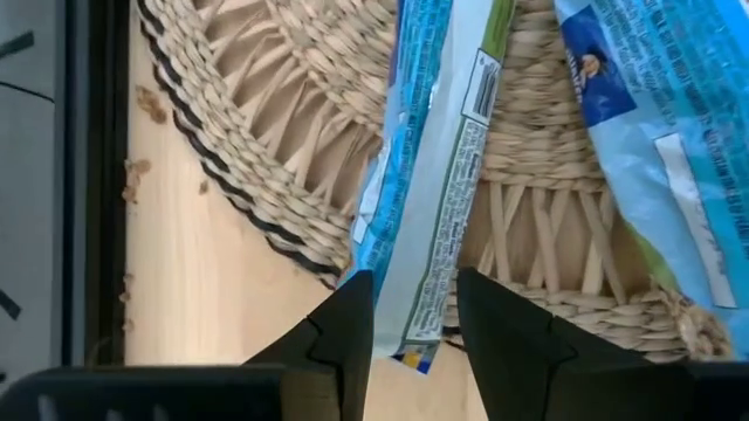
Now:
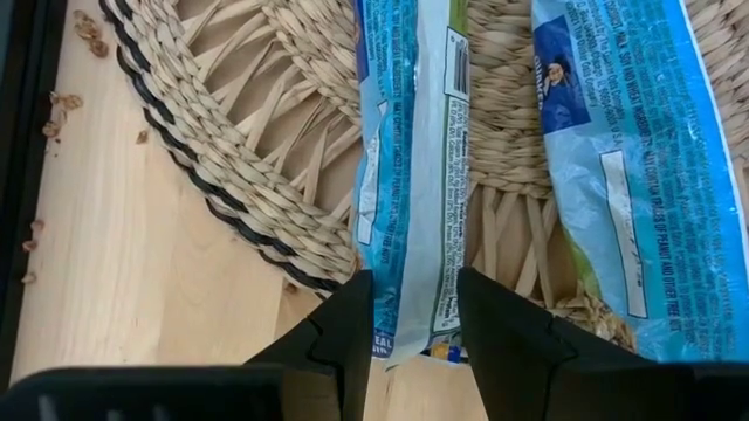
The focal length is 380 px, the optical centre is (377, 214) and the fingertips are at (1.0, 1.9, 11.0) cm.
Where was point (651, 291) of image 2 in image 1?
[737, 279]
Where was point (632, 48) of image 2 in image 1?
[672, 25]
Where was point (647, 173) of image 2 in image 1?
[712, 153]
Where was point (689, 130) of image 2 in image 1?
out of view
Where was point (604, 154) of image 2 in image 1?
[658, 139]
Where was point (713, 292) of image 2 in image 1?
out of view
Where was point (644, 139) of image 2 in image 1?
[702, 118]
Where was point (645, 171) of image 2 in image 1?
[709, 151]
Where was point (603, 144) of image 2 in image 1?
[655, 129]
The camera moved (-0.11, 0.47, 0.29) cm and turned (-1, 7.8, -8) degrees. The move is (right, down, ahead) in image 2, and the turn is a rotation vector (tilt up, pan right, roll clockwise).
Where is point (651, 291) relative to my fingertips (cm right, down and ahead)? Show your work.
Match in image 1: (737, 279)
Lens distortion: small
Without the rotation = (737, 279) rotated by (1, -7.8, 8) degrees = (638, 306)
Parallax in y = 306 − 291 = 15 px
Pixels from centre = 306 − 214 = 92 px
Depth = (focal length × move down − pixels from centre × move ahead) ÷ parallax = (380 × 0.47 − 92 × 0.29) ÷ 15 = (178.6 − 26.68) ÷ 15 = 151.92 ÷ 15 = 10.1 cm
Right of the camera = (x − centre x) × depth ÷ focal length = (651 − 377) × 10.1 ÷ 380 = 7.3 cm
Down from the camera = (y − centre y) × depth ÷ focal length = (291 − 214) × 10.1 ÷ 380 = 2.0 cm
From the fingertips = (right, down, depth) − fingertips = (7.3, 2.0, 10.1) − (1.0, 1.9, 11.0) = (6.3, 0.1, -0.9) cm
Is that point where the fingertips would close? no
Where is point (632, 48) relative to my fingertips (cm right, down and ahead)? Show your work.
Match in image 1: (672, 25)
Lens distortion: small
Without the rotation = (672, 25) rotated by (1, -7.8, 8) degrees = (619, 71)
Parallax in y = 71 − 48 = 23 px
Pixels from centre = 71 − 214 = -143 px
Depth = (focal length × move down − pixels from centre × move ahead) ÷ parallax = (380 × 0.47 − (-143) × 0.29) ÷ 23 = (178.6 − (-41.47)) ÷ 23 = 220.07 ÷ 23 = 9.6 cm
Right of the camera = (x − centre x) × depth ÷ focal length = (632 − 377) × 9.6 ÷ 380 = 6.4 cm
Down from the camera = (y − centre y) × depth ÷ focal length = (48 − 214) × 9.6 ÷ 380 = -4.2 cm
From the fingertips = (right, down, depth) − fingertips = (6.4, -4.2, 9.6) − (1.0, 1.9, 11.0) = (5.4, -6.1, -1.4) cm
Is that point where the fingertips would close? no
